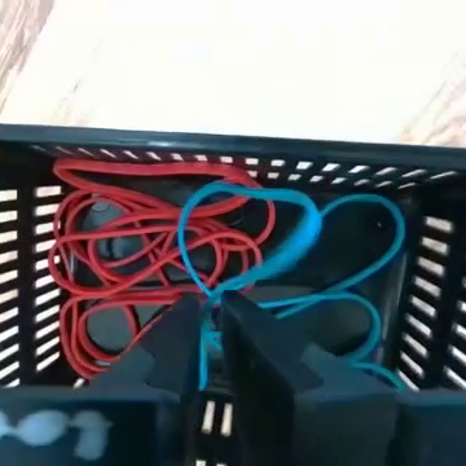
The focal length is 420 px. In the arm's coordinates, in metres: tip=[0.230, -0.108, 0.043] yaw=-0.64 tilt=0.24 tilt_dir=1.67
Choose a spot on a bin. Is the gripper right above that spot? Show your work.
Bin: pixel (5, 246)
Where the gripper would land: (223, 267)
Gap right in the image ≈ -0.070 m
Gap up in the image ≈ 0.010 m
Image right, in the arm's axes = (cos(yaw), sin(yaw)) = (cos(-0.64), sin(-0.64)) = (0.802, -0.597)
Image up, in the arm's axes = (-sin(yaw), cos(yaw)) = (0.597, 0.802)
Move = gap right * image right + gap up * image up = -0.070 * (0.802, -0.597) + 0.010 * (0.597, 0.802) = (-0.050, 0.050) m
New position = tip + move = (0.230, -0.108) + (-0.050, 0.050) = (0.180, -0.058) m
Distance to move = sqrt((-0.050)^2 + 0.050^2) = 0.071 m
Lined up (within 0.02 m)? 0.071 >= 0.02, so no
